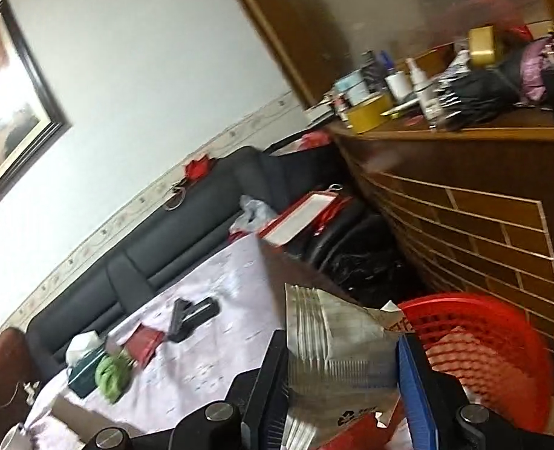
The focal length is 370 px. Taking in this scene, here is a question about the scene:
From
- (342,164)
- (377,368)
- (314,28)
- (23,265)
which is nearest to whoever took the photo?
(377,368)

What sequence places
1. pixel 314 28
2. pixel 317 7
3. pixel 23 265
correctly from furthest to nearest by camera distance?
pixel 23 265 > pixel 314 28 > pixel 317 7

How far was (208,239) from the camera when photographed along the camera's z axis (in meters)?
1.703

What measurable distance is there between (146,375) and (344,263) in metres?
0.731

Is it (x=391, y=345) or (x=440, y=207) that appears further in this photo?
(x=440, y=207)

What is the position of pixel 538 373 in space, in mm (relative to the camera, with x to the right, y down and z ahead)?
(162, 94, 178)

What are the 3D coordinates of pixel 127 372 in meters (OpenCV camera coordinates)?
(-0.294, 0.271, 0.628)

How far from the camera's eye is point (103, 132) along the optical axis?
1.798 m

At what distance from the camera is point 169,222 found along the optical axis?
1.726 m

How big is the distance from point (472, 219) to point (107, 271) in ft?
5.569

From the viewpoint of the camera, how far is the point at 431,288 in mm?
1022

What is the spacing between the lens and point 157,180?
1.892m

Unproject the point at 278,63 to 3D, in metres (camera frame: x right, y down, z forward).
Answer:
(-0.014, -0.707, 1.525)

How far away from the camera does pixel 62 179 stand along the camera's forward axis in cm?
182.5

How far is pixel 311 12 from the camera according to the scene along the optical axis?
3.794 ft

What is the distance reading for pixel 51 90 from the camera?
168.7 cm

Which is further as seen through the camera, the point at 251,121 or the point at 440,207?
the point at 251,121

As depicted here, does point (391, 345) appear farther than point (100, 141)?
No

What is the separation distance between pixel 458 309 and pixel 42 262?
2.278 metres

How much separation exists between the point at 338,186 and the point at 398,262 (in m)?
0.443

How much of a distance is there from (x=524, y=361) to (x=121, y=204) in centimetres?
198.9

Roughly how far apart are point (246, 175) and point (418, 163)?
1129 mm

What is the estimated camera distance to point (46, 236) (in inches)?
74.28
